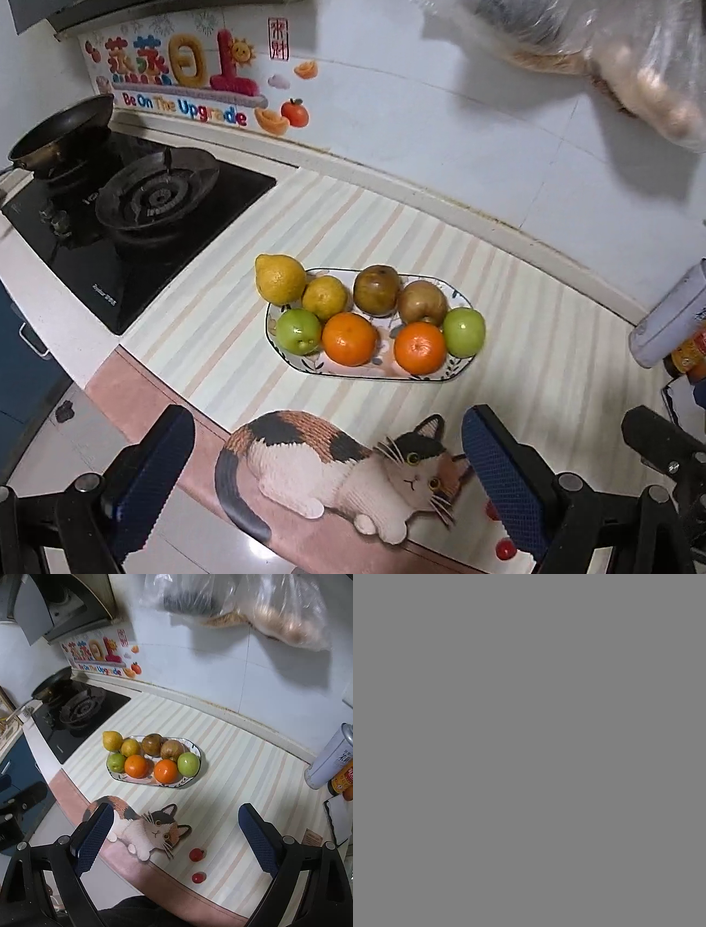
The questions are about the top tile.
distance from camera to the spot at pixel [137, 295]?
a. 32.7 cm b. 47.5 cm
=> b
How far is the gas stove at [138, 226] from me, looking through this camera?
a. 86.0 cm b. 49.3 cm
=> b
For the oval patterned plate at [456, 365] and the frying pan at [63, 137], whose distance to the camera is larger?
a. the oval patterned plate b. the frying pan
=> b
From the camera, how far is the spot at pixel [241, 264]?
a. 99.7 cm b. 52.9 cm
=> b
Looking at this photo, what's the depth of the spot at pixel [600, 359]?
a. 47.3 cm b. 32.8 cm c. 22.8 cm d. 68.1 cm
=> a
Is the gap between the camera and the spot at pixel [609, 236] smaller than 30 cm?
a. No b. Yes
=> a
